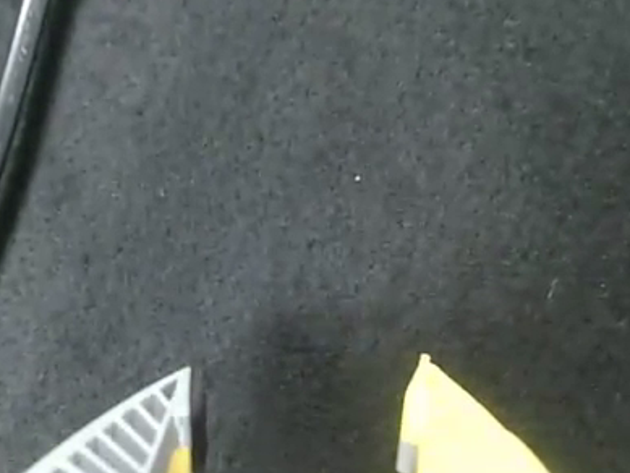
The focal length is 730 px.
Question: Estimate how far from the lens the spot at column 242, row 60 is. Answer in a sentence.
Answer: It's about 14.9cm away.

Question: How far does the spot at column 499, row 166 lie from the point of view of this shot? Tell me briefly.
Answer: Approximately 15.5cm.

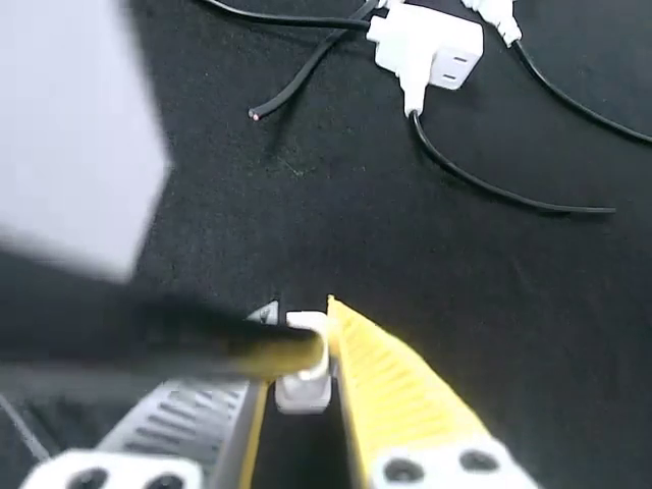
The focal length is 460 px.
Question: Estimate how far from the lens the white outlet socket at column 428, row 46 is. Answer in a sentence.
Answer: It's about 22.7cm away.

Question: How far does the spot at column 589, row 308 lie from the point of view of this shot? Tell me briefly.
Answer: Approximately 21.5cm.

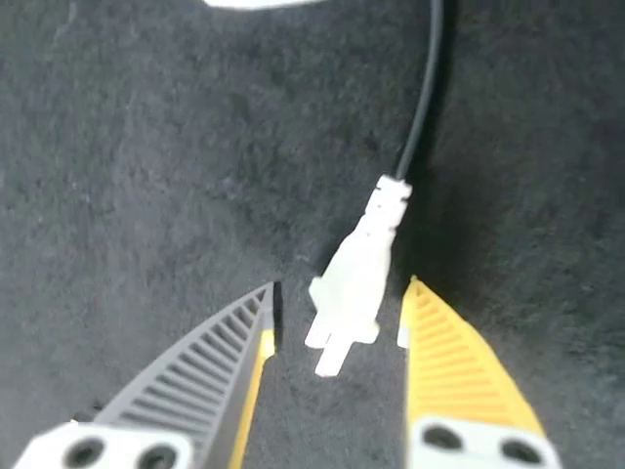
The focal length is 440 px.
Question: Estimate how far from the lens the white two-prong plug at column 363, row 256 is. Answer in a sentence.
Answer: It's about 11.6cm away.

Question: How far does the spot at column 373, row 235 lie from the point of view of this shot? Tell me briefly.
Answer: Approximately 11.6cm.

